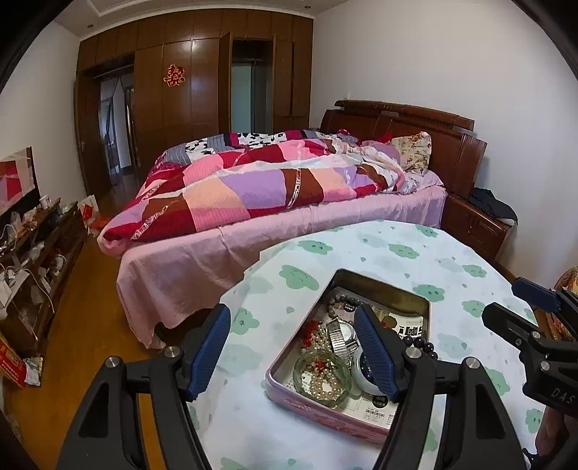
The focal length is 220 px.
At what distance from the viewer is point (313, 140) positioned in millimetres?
1299

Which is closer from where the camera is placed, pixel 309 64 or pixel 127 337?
pixel 127 337

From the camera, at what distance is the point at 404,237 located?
1.507 feet

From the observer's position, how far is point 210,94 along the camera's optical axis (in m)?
2.323

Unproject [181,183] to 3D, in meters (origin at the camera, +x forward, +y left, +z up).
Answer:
(0.902, 0.504, 0.304)

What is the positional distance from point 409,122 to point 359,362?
2.049m

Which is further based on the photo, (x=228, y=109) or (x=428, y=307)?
(x=228, y=109)

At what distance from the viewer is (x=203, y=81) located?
2.164 meters

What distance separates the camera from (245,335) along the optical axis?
0.843 ft

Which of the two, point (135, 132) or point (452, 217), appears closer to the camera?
point (452, 217)

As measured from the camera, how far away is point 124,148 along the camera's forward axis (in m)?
3.289

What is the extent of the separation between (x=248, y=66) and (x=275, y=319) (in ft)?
13.739

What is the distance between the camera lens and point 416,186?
4.057ft

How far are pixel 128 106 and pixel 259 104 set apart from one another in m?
2.723

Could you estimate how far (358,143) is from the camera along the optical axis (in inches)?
72.03

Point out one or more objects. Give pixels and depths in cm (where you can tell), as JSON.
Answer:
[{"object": "metal watch", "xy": [341, 334], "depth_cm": 24.9}, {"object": "cluttered low shelf", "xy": [33, 252]}, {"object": "green bangle", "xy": [298, 369]}, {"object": "pink tin", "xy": [325, 412], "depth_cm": 14.7}]

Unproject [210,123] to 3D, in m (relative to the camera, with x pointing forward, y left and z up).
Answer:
(2.559, 1.118, 1.735)

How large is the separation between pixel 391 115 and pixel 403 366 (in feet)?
7.561
